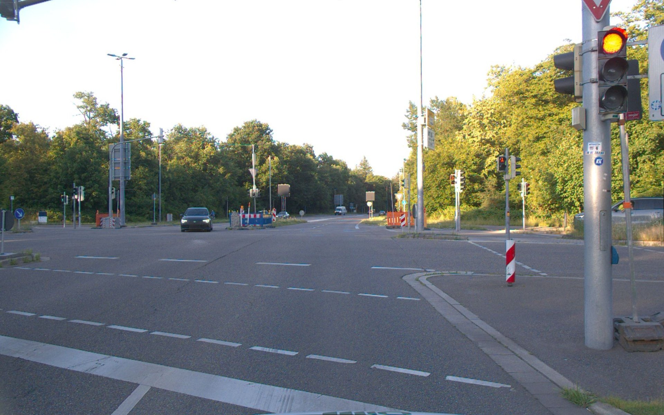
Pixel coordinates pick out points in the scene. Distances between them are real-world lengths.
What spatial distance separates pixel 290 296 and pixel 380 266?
4550 mm

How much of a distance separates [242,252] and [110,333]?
35.1 feet

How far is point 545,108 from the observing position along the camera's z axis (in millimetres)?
52115

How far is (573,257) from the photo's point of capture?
14.7 meters

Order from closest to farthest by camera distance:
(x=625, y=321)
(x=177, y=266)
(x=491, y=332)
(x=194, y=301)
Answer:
1. (x=625, y=321)
2. (x=491, y=332)
3. (x=194, y=301)
4. (x=177, y=266)

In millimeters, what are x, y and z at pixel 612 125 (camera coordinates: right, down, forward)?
(2899, -791, 5892)

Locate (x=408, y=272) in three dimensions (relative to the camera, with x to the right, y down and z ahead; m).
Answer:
(1.57, 1.43, 12.29)

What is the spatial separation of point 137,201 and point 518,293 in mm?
72102

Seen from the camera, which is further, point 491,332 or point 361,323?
point 361,323

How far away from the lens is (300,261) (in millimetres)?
14605

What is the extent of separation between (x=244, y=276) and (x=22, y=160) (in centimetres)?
6361

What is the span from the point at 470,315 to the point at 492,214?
42.9 metres

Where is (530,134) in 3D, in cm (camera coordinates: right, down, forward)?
(1761, -607, 5100)

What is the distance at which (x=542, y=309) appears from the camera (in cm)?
791

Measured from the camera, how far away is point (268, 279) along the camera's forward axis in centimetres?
1112

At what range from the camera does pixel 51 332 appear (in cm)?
670

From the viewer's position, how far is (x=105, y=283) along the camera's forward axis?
1063cm

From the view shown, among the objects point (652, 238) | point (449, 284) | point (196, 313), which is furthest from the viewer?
point (652, 238)

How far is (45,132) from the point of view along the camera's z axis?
228ft

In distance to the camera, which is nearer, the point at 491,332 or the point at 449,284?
the point at 491,332

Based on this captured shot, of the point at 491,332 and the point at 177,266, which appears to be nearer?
the point at 491,332

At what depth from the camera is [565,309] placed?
804cm

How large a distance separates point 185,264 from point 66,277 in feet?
10.3
